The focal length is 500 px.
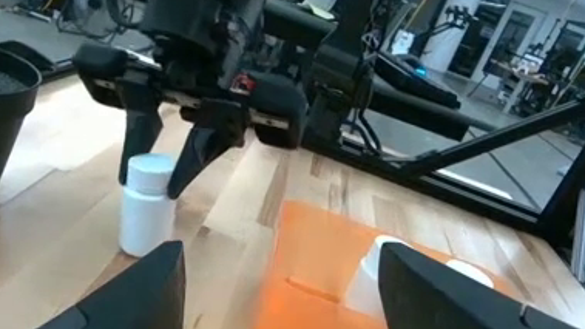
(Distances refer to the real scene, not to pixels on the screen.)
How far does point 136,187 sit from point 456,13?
4.41 metres

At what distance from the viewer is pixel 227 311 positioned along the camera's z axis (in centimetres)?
36.1

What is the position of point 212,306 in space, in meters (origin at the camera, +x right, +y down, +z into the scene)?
(-0.059, 0.104, 0.358)

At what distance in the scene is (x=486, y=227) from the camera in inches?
29.47

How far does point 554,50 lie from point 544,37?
5.17 inches

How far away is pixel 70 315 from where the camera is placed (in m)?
0.07

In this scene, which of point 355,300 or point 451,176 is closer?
point 355,300

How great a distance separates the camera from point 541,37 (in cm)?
426.2

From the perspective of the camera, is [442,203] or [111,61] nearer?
[111,61]

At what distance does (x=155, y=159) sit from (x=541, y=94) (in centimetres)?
451.4

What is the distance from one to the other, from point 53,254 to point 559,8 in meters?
4.65

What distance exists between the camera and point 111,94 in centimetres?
38.1

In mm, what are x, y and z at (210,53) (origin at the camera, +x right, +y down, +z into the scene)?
(-59, -79, 353)

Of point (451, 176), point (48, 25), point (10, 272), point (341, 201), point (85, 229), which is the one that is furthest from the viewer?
point (48, 25)

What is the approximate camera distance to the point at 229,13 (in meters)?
0.36

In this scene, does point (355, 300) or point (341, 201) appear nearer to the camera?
point (355, 300)

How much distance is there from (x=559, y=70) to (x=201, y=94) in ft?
14.85

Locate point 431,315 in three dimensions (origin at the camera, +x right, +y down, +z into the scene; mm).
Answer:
(23, 25, 85)

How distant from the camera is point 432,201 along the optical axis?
768mm

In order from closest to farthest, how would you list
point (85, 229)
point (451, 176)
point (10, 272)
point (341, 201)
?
point (10, 272), point (85, 229), point (341, 201), point (451, 176)

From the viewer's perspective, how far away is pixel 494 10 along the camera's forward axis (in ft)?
14.05

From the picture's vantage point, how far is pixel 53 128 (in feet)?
1.69

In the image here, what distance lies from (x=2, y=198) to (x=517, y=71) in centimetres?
451.1
